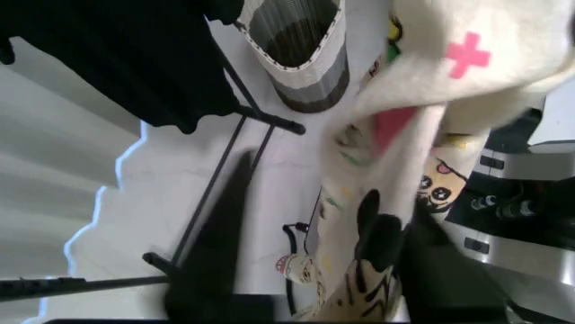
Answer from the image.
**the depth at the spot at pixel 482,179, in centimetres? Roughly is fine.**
38 cm

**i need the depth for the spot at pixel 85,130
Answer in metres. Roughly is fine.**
1.14 m

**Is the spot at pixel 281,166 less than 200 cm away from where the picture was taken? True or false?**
true

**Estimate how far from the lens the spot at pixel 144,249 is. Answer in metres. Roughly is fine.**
1.21 m

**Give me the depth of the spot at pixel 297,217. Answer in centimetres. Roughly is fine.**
113 cm

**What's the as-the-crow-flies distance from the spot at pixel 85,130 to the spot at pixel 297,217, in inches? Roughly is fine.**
35 in

